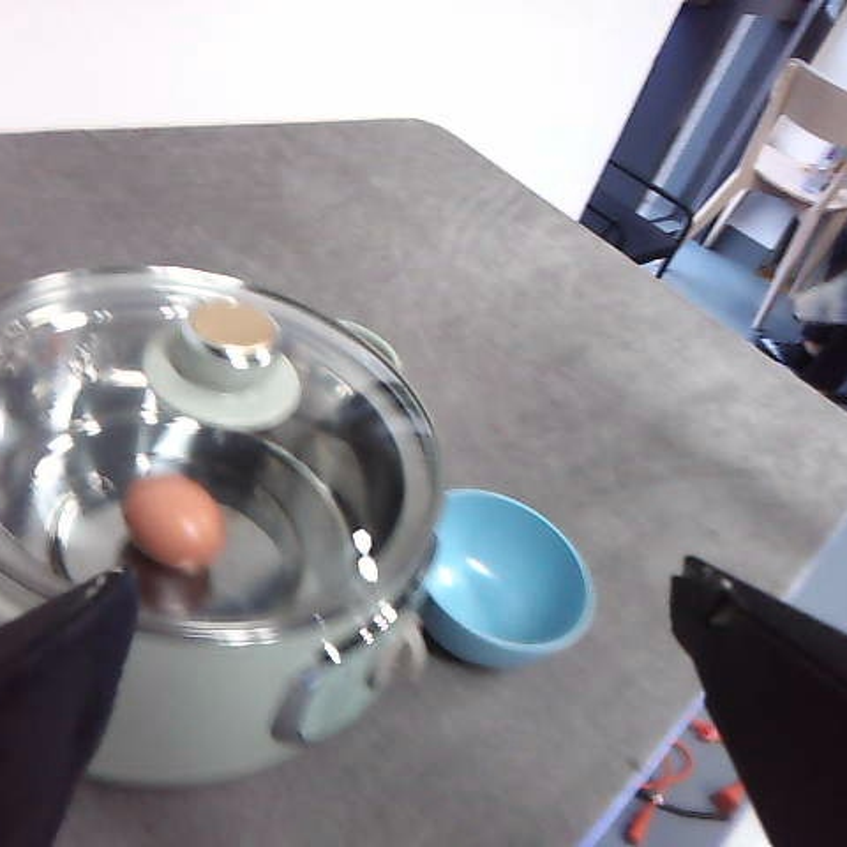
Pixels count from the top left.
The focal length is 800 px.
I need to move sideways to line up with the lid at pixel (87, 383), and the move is 17.0 cm left.
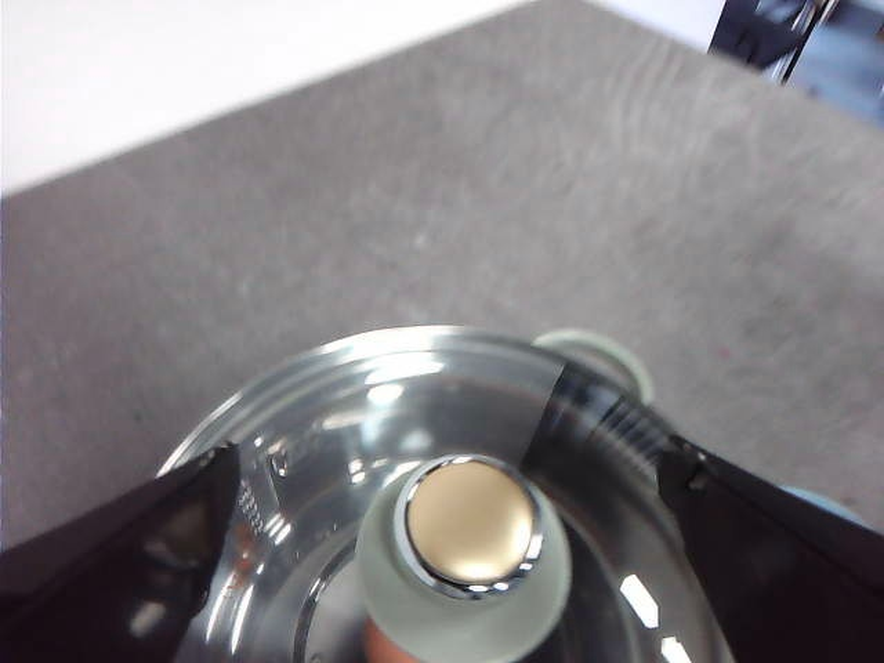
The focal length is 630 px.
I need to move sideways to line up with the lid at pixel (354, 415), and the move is 4.6 cm left.
